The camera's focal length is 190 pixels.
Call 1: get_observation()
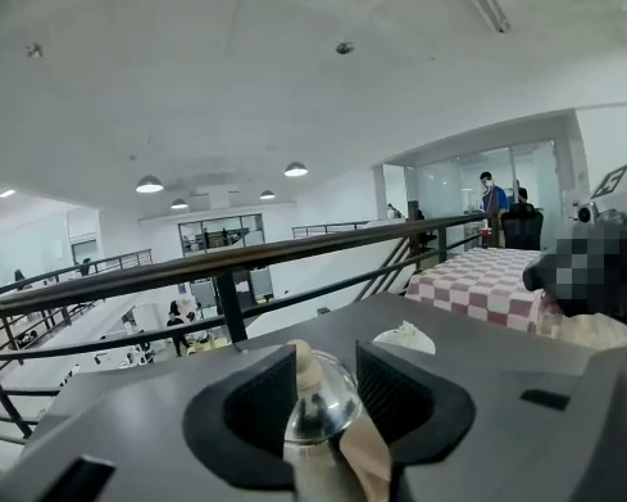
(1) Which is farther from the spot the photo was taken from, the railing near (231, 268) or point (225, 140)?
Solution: Point (225, 140) is the more distant one.
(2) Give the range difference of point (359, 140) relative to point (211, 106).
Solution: That's about 0.85 m.
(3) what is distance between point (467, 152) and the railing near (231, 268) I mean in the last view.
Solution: That's roughly 4.92 m.
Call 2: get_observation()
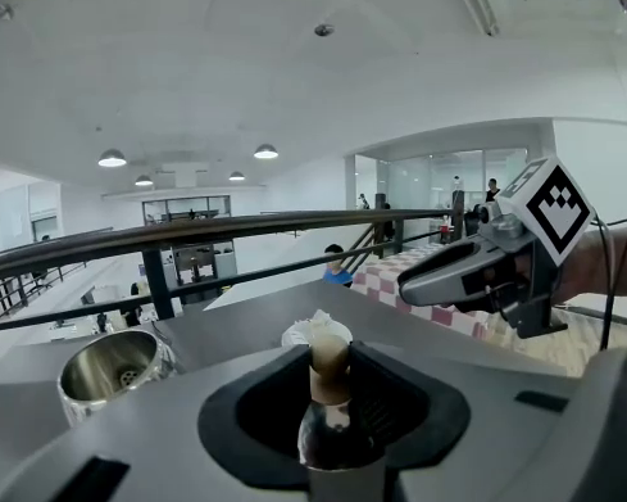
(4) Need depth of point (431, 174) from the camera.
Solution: It's 3.93 m away.
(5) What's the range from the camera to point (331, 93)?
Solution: Somewhere near 3.24 m.
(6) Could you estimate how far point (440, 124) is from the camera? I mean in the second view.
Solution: That's 2.10 m.
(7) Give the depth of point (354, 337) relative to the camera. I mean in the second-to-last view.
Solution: Estimated at 0.52 m.
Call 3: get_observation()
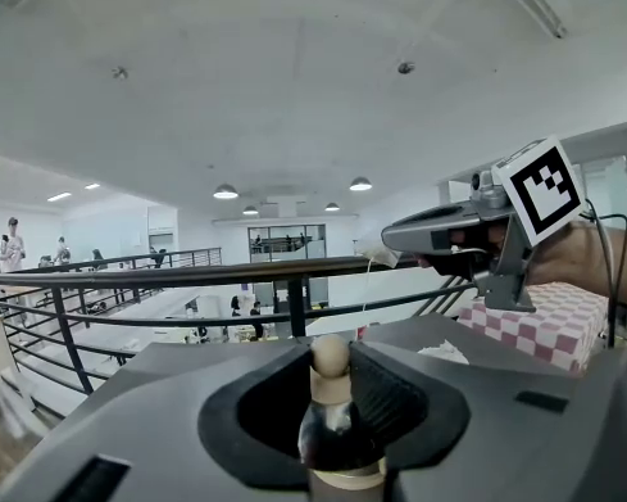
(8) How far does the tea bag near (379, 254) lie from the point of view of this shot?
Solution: I'd estimate 0.21 m.
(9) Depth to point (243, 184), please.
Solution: Its depth is about 5.81 m.
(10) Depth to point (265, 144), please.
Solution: About 4.09 m from the camera.
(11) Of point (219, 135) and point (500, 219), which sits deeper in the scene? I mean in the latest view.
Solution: Point (219, 135) is further.
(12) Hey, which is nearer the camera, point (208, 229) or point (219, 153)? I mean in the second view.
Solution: Pretty sure it's point (208, 229).
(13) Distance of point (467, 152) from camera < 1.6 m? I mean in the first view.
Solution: No
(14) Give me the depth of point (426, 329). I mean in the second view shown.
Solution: The depth is 0.42 m.
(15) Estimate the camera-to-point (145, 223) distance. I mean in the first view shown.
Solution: Its depth is about 5.18 m.
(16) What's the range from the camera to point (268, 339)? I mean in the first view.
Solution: Maybe 0.56 m.
